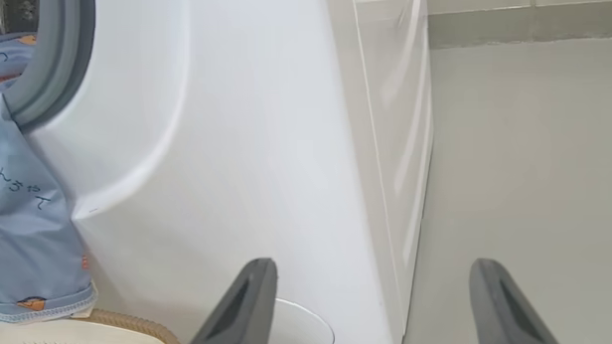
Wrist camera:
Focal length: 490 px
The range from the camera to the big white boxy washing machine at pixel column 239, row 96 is 281 millimetres.
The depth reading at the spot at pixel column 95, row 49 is 312 millimetres.
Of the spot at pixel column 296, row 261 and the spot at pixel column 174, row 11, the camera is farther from the spot at pixel column 296, row 261.
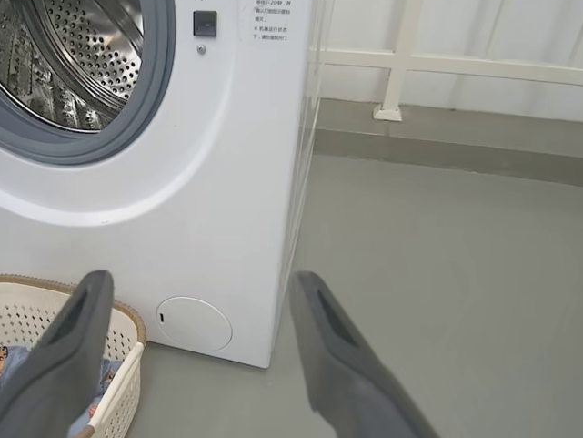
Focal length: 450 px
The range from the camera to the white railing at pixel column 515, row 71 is 1171 millimetres.
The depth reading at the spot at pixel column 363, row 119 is 1251 millimetres.
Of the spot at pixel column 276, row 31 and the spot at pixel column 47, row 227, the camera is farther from the spot at pixel column 47, row 227.
